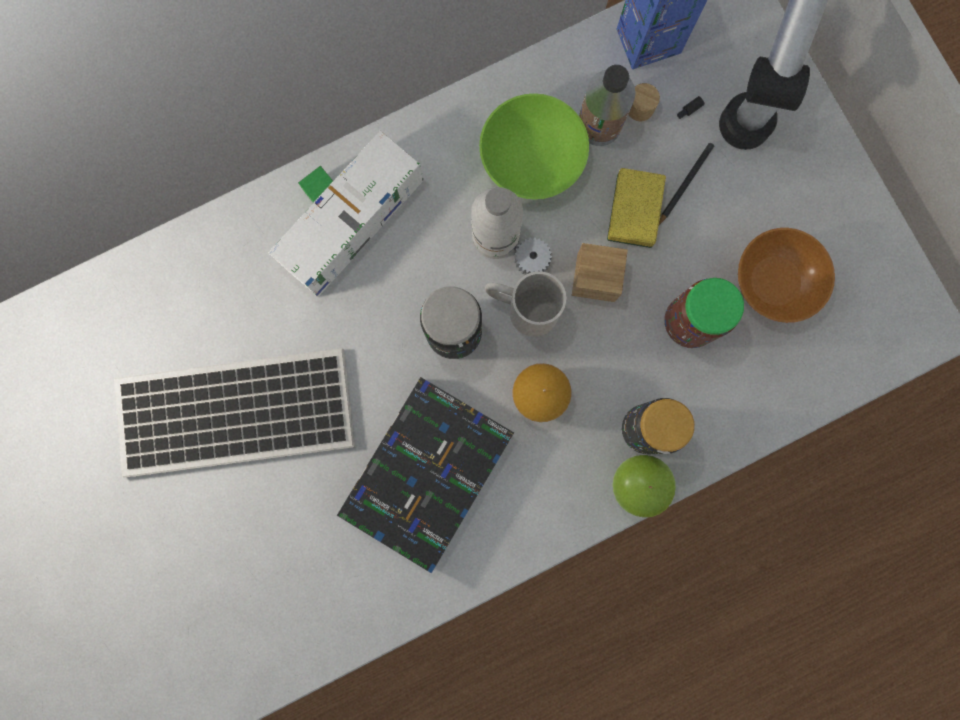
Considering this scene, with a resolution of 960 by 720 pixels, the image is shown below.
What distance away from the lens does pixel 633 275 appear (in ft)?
3.736

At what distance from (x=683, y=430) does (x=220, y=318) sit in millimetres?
614

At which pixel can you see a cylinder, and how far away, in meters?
(644, 102), 1.130 meters

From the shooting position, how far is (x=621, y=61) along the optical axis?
3.848ft

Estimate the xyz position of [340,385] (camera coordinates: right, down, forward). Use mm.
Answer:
(-182, 33, 1108)

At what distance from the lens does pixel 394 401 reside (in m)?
1.120

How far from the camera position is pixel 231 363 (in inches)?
43.79

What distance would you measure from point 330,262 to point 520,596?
1.141 m

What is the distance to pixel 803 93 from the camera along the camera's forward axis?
100.8 centimetres

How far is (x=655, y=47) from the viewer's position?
44.22 inches

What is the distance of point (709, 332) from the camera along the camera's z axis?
1.008 meters

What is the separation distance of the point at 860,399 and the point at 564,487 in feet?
1.335

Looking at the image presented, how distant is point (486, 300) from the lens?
113.5 centimetres

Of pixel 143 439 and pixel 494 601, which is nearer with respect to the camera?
pixel 143 439

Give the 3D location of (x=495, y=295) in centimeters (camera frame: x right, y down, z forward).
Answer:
(2.0, -8.3, 110.0)

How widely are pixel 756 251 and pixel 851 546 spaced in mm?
1134

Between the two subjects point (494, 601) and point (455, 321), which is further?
point (494, 601)

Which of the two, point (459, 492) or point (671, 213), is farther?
point (671, 213)
